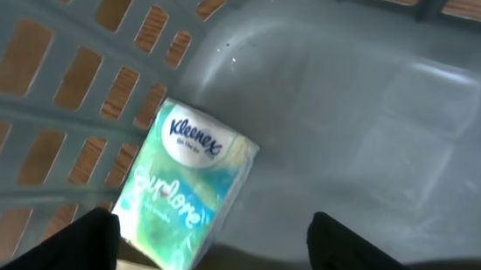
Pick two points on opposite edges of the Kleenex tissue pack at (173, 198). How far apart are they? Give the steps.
Physical size: about 7.5 cm
Endpoints: (145, 254), (215, 120)
Apparent size = sqrt((215 - 145)^2 + (254 - 120)^2) = 151 px
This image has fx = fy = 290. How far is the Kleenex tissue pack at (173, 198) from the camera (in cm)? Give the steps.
Depth = focal length * physical size / apparent size = 290 * 7.5 / 151 = 14.4 cm
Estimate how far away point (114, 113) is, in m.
0.134
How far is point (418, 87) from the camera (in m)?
0.128
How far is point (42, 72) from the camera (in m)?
0.101
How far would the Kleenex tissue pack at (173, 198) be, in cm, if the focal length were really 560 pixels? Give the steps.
Depth = focal length * physical size / apparent size = 560 * 7.5 / 151 = 27.8 cm
